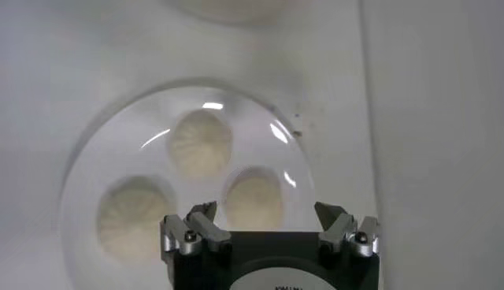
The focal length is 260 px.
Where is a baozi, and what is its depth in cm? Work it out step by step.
Position in the image: (253, 197)
Opposite edges: (225, 202), (282, 202)
Size in the image = 282 - 225 = 57 px
Actual size: about 8.4 cm
Depth = focal length * actual size / size in the image = 260 * 8.4 / 57 = 38.3 cm
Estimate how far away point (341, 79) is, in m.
0.456
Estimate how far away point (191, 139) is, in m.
0.342
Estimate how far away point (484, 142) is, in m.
0.334
